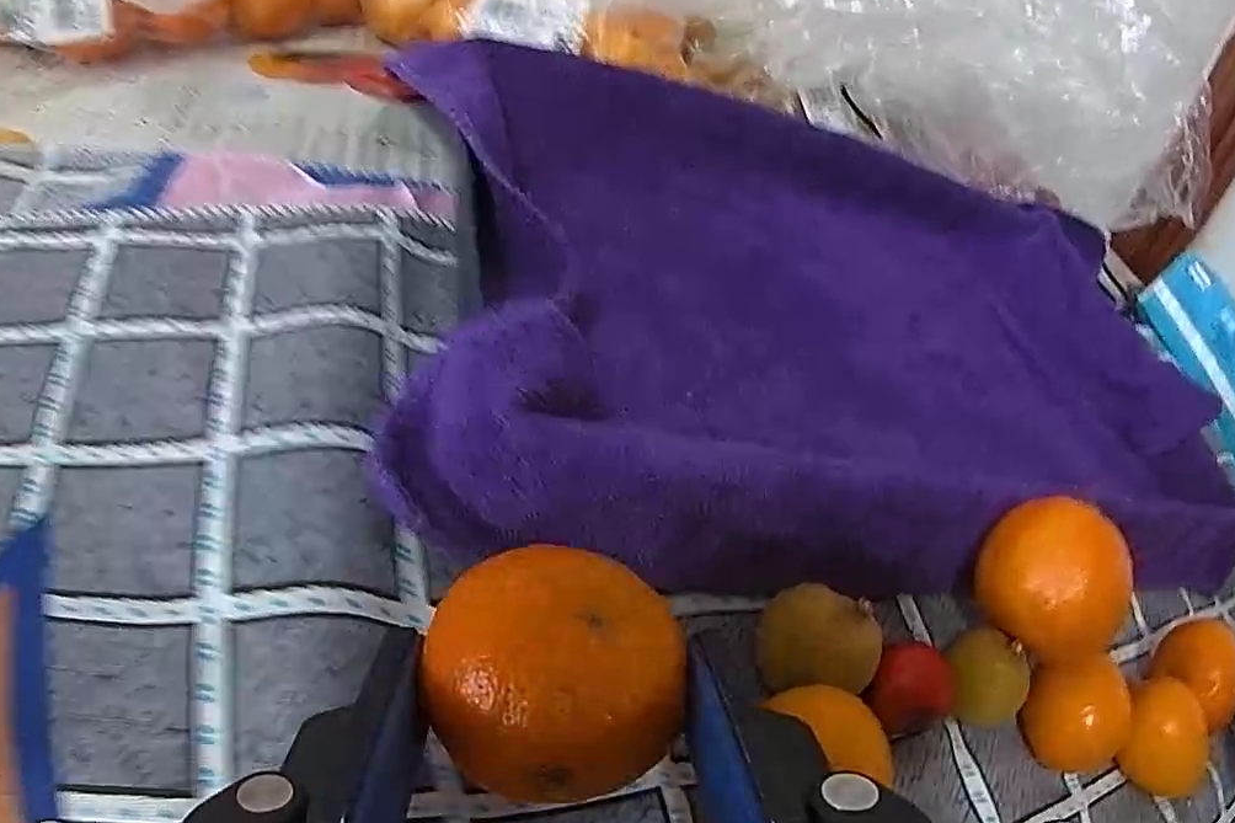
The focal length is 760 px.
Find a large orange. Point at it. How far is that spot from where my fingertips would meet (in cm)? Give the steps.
Where the fingertips would meet: pixel (550, 654), depth ≈ 13.1 cm
Large orange: pixel (550, 682), depth ≈ 10.0 cm
Ahead = object depth − fingertip depth = 10.0 − 13.1 = -3.1 cm
Right of the fingertips ≈ 0.0 cm
Down from the fingertips ≈ -0.4 cm
Straight-line distance = √(ahead² + right² + down²) = √((-3.1)² + 0.0² + (-0.4)²) = 3.1 cm
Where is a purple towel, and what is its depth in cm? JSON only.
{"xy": [754, 349], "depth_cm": 22.6}
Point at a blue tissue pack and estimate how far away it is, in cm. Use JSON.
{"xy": [1192, 310], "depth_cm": 34.6}
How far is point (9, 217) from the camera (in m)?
0.178
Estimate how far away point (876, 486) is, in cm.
15.5
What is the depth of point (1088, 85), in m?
0.286
